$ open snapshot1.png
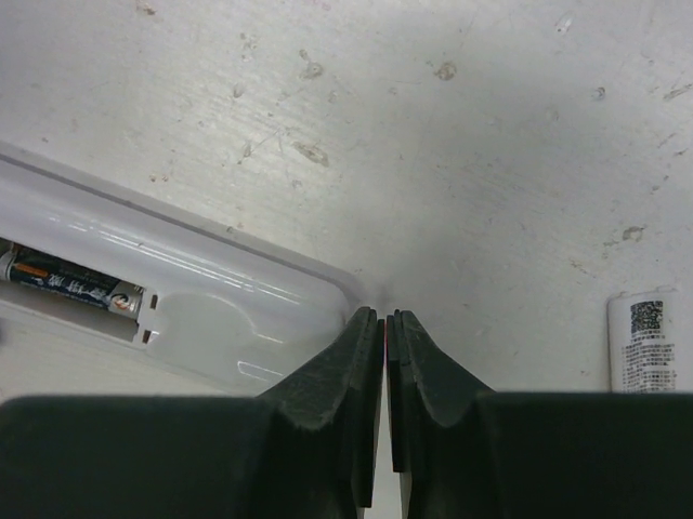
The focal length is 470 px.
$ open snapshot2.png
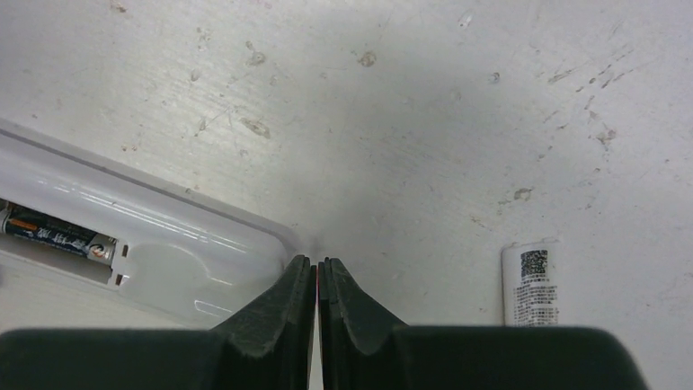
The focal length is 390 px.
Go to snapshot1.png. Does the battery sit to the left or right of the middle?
left
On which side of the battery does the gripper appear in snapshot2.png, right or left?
right
